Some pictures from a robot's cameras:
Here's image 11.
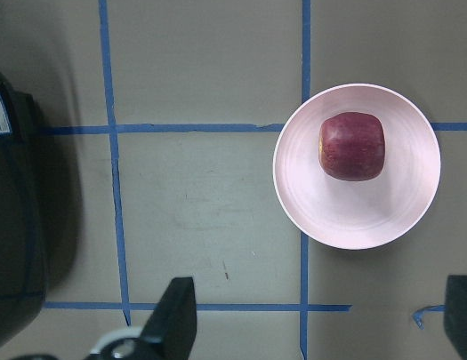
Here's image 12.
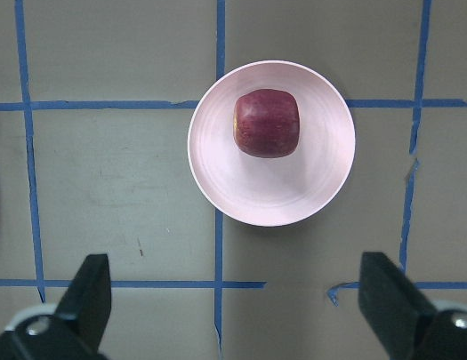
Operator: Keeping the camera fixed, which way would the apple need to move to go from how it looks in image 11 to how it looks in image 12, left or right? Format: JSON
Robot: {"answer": "left"}
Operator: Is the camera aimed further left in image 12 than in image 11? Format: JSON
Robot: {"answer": "no"}
